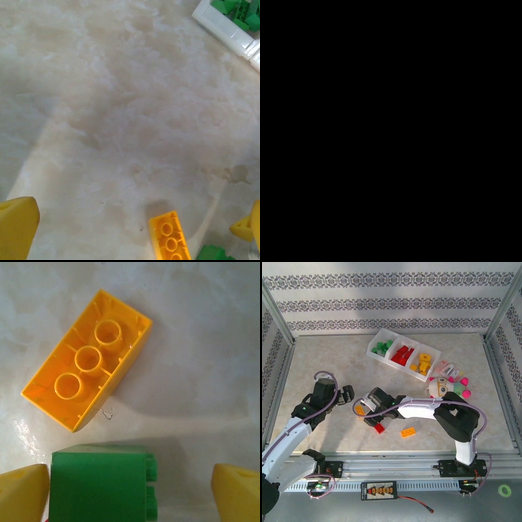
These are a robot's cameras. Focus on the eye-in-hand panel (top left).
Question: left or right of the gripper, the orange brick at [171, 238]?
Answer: right

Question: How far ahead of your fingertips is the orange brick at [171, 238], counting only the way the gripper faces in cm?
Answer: 8.6

